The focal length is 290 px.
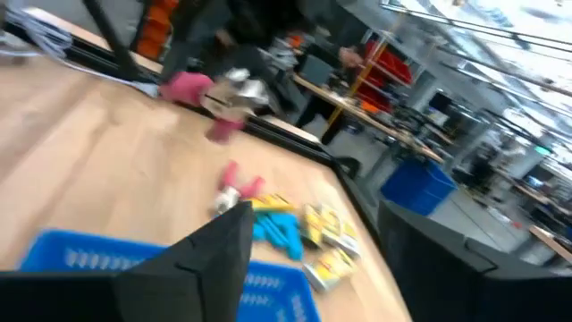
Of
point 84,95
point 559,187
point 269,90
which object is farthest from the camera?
point 559,187

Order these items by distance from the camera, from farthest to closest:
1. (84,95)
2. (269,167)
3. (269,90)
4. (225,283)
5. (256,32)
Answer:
(269,167) > (84,95) > (269,90) > (256,32) > (225,283)

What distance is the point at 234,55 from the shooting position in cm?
24.5

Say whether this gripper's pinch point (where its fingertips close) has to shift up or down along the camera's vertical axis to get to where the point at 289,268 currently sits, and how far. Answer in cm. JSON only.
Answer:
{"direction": "down", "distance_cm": 9.0}

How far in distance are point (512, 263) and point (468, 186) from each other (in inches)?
244.54

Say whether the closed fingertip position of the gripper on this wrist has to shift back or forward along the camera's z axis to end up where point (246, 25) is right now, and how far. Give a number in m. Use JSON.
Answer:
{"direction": "forward", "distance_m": 0.137}

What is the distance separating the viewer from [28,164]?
0.302 m

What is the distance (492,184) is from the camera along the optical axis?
16.875 ft

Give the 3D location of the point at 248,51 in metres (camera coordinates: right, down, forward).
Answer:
(-0.033, -0.096, 0.249)

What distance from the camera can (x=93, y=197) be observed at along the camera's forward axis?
0.311 meters

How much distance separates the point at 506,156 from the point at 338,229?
598.0 cm

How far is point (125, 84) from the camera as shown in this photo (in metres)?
0.551

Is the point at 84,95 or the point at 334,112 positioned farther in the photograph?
the point at 334,112

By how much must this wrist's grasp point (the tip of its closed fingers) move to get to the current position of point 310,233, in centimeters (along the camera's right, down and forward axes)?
(2.6, 8.9, 33.2)

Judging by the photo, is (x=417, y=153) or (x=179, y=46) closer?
(x=179, y=46)

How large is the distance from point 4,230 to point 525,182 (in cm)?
643.6

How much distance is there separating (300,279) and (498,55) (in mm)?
6239

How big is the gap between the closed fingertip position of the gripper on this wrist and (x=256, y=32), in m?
0.197

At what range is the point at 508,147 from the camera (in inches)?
199.29

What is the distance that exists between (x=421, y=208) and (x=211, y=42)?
3538 millimetres

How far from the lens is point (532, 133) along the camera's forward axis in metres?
4.986

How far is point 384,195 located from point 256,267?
11.736 ft

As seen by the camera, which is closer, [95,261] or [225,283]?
[225,283]

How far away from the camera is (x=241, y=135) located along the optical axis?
64.9cm

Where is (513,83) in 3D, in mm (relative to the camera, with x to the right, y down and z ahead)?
(4013, -1395, 5043)

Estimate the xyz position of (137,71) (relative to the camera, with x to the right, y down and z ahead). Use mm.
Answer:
(-290, -177, 555)

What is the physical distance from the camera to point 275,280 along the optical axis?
29.3 centimetres
